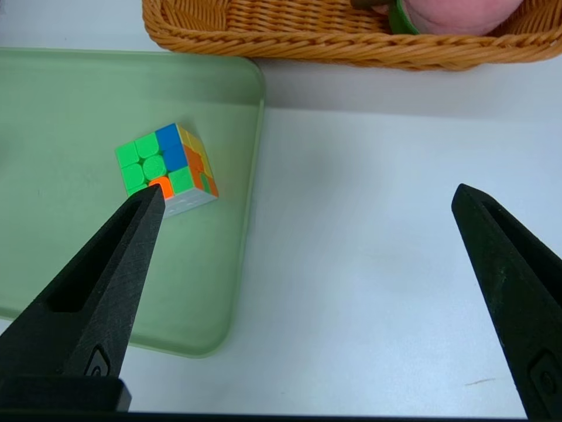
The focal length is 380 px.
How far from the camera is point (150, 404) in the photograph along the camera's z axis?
0.329 metres

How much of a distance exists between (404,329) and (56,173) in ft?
1.160

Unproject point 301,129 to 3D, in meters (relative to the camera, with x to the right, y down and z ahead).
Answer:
(0.018, -0.072, 0.337)

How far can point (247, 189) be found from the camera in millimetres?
337

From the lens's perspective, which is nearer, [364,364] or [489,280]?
[489,280]

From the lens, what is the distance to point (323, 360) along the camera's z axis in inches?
12.23

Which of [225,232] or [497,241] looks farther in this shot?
[225,232]

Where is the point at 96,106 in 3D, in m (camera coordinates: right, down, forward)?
(-0.183, -0.104, 0.372)

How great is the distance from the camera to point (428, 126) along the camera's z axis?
1.052 ft

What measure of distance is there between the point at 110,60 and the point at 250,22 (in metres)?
0.146

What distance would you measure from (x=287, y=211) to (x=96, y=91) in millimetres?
228

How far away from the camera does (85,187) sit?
1.192ft

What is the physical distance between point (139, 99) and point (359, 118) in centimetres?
21.0

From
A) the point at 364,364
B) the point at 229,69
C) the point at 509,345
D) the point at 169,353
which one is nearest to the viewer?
the point at 509,345

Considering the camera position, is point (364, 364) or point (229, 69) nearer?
point (364, 364)

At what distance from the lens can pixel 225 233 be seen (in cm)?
33.6

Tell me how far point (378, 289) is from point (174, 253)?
0.180 meters

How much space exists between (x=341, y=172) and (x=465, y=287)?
0.135m

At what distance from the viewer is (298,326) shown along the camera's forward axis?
317 millimetres

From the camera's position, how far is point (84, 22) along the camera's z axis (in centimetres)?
38.7

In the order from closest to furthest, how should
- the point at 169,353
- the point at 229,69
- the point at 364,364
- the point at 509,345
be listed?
the point at 509,345 → the point at 364,364 → the point at 169,353 → the point at 229,69

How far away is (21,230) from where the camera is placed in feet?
1.211

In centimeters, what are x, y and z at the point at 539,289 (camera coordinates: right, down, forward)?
(5.3, 1.6, 7.8)
